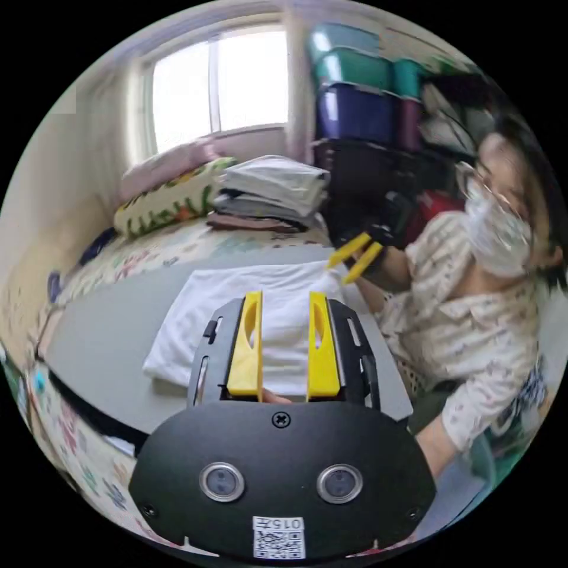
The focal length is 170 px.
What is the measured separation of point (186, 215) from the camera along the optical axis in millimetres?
1275

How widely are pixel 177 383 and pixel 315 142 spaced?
1905 millimetres

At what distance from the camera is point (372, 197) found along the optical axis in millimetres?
1167

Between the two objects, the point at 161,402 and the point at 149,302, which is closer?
the point at 161,402

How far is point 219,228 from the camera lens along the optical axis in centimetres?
97.1

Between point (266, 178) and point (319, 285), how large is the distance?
0.654 metres

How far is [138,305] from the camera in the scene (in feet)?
1.777

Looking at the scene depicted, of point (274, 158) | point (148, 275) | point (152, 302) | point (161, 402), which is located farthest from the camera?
point (274, 158)

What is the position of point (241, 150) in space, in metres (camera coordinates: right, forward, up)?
(-0.560, 1.597, 1.725)

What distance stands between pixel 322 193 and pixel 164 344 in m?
0.984

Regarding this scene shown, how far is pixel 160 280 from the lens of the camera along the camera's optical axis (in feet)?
2.126

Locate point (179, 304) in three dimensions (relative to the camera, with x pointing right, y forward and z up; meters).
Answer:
(-0.383, 0.525, -0.056)

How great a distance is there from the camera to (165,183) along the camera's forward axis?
1146 mm

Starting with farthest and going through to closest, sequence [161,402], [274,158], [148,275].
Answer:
[274,158]
[148,275]
[161,402]

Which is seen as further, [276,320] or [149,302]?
[149,302]

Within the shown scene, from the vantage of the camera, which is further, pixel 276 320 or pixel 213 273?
pixel 213 273

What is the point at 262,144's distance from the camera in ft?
5.132

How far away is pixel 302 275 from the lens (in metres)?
0.567

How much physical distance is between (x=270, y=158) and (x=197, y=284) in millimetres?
937

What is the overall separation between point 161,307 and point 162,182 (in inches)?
58.58

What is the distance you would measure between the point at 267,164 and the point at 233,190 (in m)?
0.252

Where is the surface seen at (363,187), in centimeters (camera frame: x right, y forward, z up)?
(63.6, 112.4, 82.6)

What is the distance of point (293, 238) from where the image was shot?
2.766 feet
